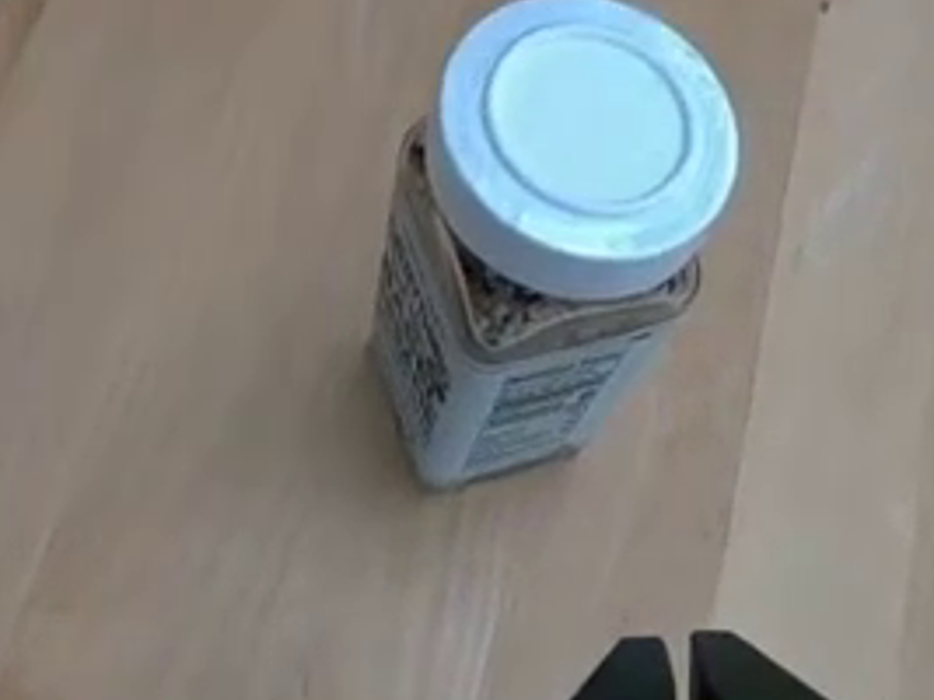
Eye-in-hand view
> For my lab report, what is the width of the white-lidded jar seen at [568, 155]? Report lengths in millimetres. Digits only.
51
